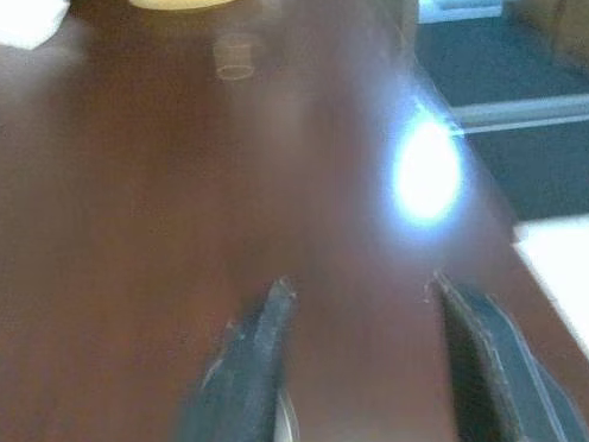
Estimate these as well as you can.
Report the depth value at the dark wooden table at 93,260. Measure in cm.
26.2
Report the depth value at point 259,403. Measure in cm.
7.2
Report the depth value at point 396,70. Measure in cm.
42.5
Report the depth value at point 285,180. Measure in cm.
30.7
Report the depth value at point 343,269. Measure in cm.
24.3
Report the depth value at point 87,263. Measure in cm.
26.1
